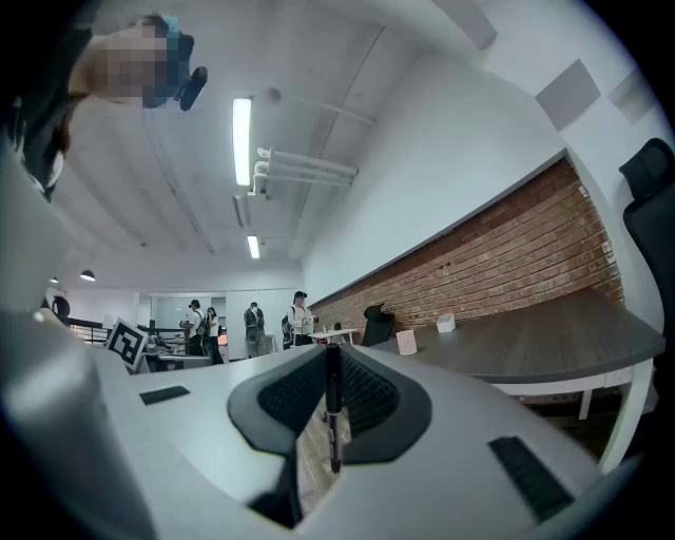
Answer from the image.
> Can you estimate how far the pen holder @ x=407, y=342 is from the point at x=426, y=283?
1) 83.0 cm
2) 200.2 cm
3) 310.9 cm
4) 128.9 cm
1)
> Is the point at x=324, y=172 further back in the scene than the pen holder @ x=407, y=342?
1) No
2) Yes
2)
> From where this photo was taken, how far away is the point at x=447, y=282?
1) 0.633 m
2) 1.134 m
2)
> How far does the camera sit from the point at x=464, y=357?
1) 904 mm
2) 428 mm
2)
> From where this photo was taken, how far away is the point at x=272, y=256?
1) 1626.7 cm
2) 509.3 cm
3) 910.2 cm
2)
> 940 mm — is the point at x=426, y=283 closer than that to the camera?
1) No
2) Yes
1)
